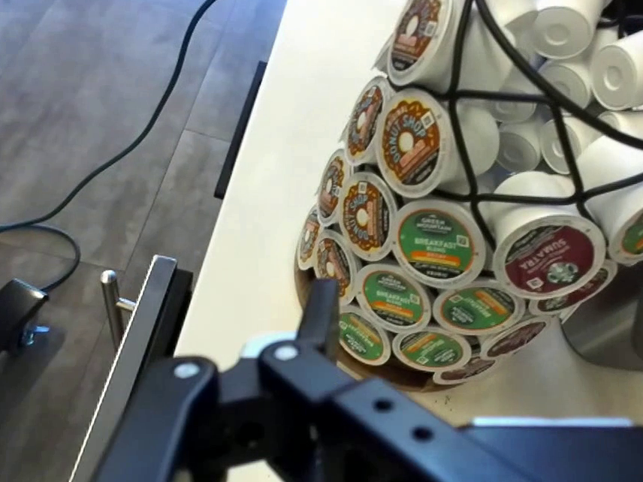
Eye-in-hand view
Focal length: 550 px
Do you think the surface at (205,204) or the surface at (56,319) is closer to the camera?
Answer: The surface at (56,319).
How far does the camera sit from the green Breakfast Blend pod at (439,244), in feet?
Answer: 0.9 ft.
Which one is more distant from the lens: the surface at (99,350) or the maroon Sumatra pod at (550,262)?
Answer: The surface at (99,350).
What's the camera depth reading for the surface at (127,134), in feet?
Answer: 5.0 ft.
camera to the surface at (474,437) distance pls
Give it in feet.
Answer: 0.3 ft.
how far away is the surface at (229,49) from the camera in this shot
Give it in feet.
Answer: 5.8 ft.
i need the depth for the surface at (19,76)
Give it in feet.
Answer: 5.0 ft.
